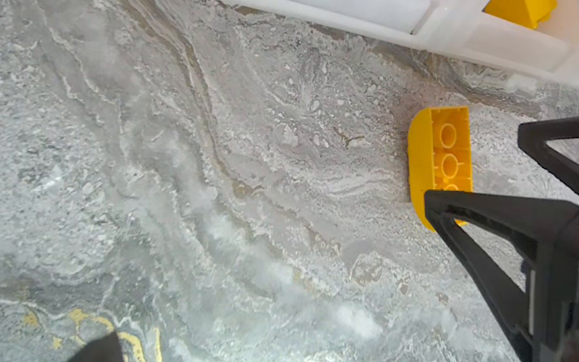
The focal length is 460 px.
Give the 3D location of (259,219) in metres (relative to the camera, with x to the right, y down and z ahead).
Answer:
(-0.013, 0.016, 0.231)

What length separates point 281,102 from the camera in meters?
0.229

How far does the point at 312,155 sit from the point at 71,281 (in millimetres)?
115

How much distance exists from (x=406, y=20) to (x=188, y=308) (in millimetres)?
159

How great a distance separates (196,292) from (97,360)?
12.4 centimetres

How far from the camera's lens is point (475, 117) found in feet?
0.964

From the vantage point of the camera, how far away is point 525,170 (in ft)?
1.058

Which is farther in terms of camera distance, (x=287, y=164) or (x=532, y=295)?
(x=287, y=164)

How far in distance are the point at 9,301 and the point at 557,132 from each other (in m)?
0.254

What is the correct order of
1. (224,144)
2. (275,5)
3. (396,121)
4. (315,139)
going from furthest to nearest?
1. (396,121)
2. (315,139)
3. (224,144)
4. (275,5)

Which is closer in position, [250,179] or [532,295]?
[532,295]

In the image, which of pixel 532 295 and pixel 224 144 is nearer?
pixel 532 295

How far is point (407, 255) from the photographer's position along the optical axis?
0.276 m

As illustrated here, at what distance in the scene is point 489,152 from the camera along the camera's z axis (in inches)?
11.95

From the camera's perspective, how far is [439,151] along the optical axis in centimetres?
25.9

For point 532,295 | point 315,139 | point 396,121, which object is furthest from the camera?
point 396,121

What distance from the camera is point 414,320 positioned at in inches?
11.13

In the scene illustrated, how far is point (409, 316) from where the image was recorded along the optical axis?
0.280 m

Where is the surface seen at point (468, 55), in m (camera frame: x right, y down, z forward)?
(0.100, -0.065, 0.242)

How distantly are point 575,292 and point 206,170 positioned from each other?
151mm

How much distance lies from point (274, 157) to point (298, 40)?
0.057 m

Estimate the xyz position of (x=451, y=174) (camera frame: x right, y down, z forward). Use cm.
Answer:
(9.3, -0.4, 25.8)

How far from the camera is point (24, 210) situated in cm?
18.7
